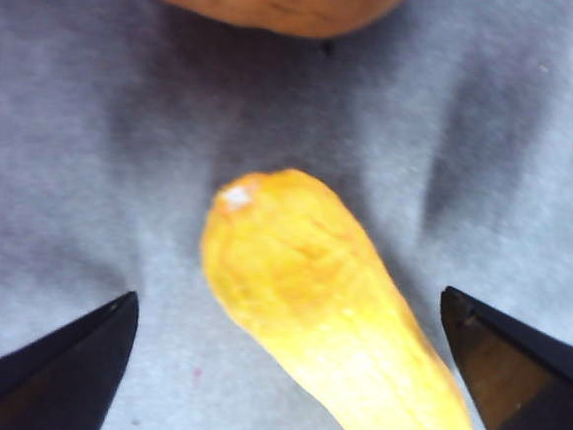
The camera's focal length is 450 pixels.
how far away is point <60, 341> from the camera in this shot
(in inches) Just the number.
3.9
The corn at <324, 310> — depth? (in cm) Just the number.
10.4
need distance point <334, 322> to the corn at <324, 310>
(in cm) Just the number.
0.4
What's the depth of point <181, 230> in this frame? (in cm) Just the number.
13.7
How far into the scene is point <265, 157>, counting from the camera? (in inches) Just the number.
5.4
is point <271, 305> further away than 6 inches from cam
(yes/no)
no
